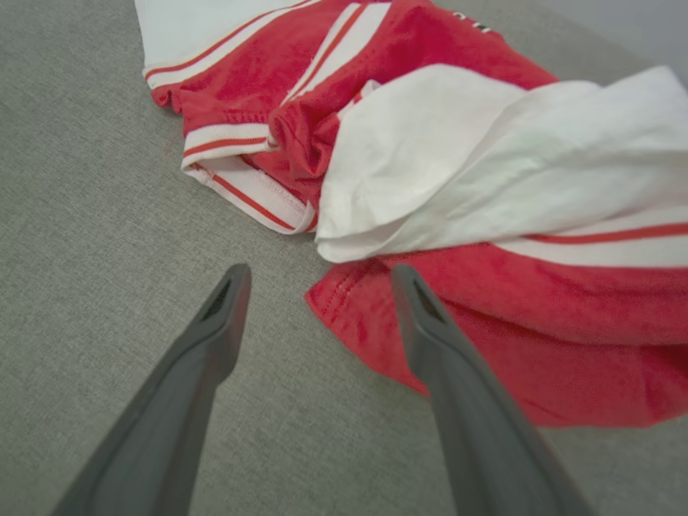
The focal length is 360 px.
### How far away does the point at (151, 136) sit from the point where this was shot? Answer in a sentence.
Its depth is about 18.2 centimetres.

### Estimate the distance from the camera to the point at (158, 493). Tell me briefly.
Maybe 5.3 centimetres.

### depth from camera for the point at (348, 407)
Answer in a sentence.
The camera is 15.4 centimetres from the point at (348, 407).

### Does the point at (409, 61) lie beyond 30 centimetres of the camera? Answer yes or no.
no

